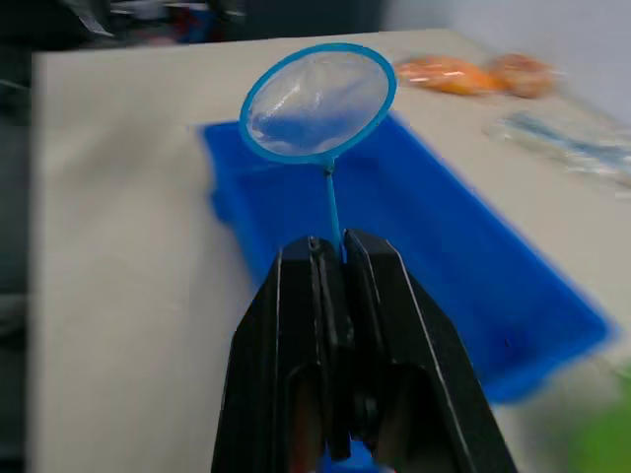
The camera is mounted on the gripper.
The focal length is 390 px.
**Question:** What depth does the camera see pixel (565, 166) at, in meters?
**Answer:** 0.508 m.

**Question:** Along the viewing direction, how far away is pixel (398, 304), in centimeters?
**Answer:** 6.5 cm.

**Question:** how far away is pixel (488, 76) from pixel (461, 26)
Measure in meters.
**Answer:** 0.208 m.

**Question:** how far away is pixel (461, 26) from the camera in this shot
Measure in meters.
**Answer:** 0.787 m.

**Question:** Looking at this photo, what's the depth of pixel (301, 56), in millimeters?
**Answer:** 188 mm.

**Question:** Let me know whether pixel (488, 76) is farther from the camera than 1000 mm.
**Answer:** No.

